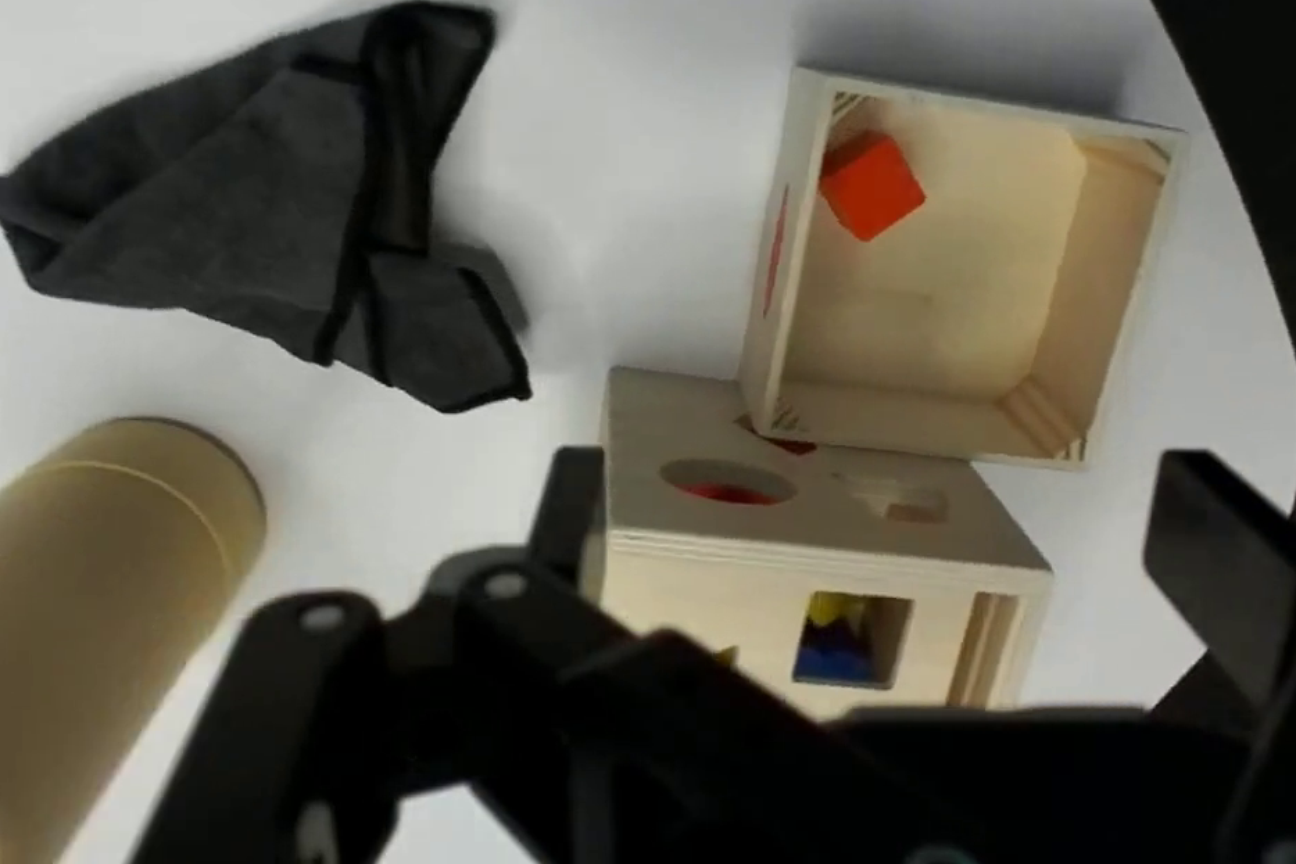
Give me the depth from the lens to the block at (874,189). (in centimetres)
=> 38.8 cm
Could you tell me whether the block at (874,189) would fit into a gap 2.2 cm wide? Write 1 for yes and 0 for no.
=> 0
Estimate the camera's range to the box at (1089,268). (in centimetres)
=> 40.9 cm
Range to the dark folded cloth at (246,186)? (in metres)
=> 0.354 m
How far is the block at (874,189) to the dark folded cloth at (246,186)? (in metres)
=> 0.228 m
